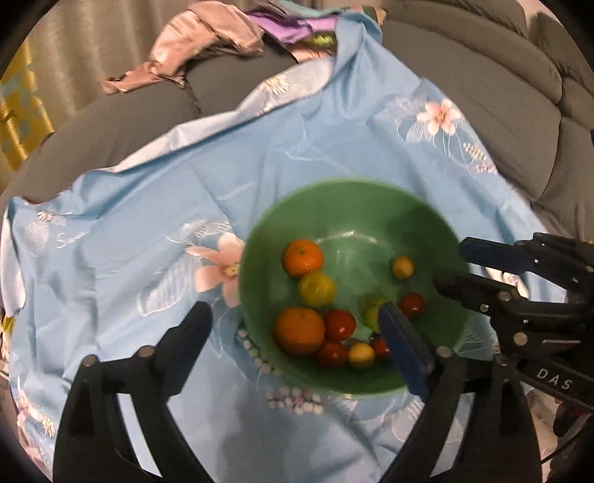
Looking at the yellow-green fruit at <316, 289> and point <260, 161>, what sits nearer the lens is the yellow-green fruit at <316, 289>.
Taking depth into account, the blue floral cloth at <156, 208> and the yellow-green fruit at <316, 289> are 297 mm apart.
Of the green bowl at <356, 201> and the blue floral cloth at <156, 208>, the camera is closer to the green bowl.
